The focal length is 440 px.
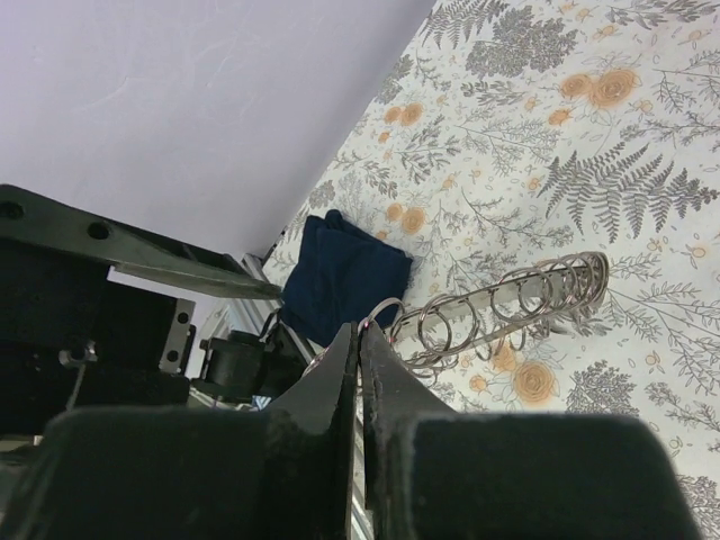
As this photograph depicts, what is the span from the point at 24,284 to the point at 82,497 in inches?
7.62

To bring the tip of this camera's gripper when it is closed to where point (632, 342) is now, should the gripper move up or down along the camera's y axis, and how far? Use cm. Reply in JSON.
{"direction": "down", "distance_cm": 3.9}

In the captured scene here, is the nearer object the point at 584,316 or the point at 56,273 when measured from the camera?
the point at 56,273

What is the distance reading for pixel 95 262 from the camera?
19.4 centimetres

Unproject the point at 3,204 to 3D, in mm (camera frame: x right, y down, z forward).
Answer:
(-142, -28, 171)

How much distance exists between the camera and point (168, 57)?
2.048 feet

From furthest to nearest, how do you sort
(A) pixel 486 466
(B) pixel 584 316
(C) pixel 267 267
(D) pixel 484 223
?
(C) pixel 267 267 → (D) pixel 484 223 → (B) pixel 584 316 → (A) pixel 486 466

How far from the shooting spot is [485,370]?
1.484 ft

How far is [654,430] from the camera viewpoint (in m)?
0.34

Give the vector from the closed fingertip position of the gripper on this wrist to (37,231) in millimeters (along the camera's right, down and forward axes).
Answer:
(-130, -36, 25)

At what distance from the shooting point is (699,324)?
1.123ft

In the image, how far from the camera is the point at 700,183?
1.219ft

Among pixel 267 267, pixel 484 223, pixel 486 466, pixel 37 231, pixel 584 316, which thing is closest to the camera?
pixel 486 466

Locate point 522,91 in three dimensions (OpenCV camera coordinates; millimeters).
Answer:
(192, -222, 530)

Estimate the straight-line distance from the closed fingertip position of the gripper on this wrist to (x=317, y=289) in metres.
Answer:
0.48

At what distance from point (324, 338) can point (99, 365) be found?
417mm

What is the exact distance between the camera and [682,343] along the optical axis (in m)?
0.35

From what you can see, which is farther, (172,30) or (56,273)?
(172,30)

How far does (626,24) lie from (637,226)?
23.7 cm

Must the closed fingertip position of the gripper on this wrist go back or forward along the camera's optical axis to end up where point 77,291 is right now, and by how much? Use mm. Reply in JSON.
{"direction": "forward", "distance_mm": 41}

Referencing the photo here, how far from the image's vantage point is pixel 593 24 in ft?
1.61

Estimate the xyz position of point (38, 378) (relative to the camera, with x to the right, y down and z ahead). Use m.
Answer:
(-0.141, 0.045, 0.189)

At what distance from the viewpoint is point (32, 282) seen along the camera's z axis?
18.2cm

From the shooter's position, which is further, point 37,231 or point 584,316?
point 584,316

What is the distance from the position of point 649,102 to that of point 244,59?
550 millimetres

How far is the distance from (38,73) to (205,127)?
0.712ft

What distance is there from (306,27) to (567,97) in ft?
1.40
